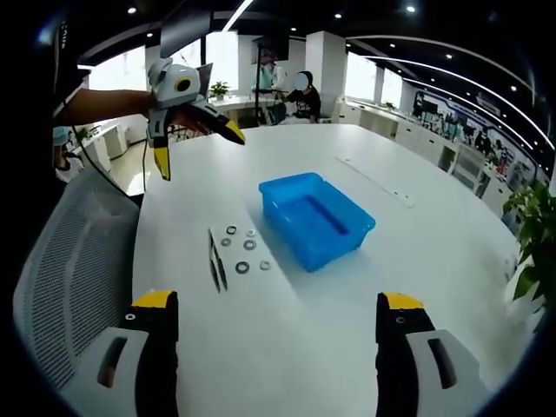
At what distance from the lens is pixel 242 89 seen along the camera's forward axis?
127.34 inches

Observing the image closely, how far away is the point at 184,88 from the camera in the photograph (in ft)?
0.676

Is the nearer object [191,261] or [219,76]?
[191,261]

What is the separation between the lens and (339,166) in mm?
509

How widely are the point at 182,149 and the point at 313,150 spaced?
492 mm

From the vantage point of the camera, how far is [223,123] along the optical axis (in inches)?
10.75

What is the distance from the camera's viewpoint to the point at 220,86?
251.7 centimetres

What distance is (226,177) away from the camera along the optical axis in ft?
1.420

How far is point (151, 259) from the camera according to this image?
0.769 ft

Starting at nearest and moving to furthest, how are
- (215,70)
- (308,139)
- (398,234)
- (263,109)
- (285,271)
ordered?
(285,271)
(398,234)
(308,139)
(263,109)
(215,70)

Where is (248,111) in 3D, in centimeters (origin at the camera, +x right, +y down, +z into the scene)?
(-44.2, -145.4, 233.6)

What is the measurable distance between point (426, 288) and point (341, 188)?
0.288 meters

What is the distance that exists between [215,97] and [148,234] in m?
3.174

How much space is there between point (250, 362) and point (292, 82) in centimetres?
267.0

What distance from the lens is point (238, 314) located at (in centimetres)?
19.0

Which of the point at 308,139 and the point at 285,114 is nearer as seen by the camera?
the point at 308,139

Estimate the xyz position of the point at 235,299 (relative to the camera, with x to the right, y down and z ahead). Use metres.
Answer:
(-0.054, 0.106, 0.204)
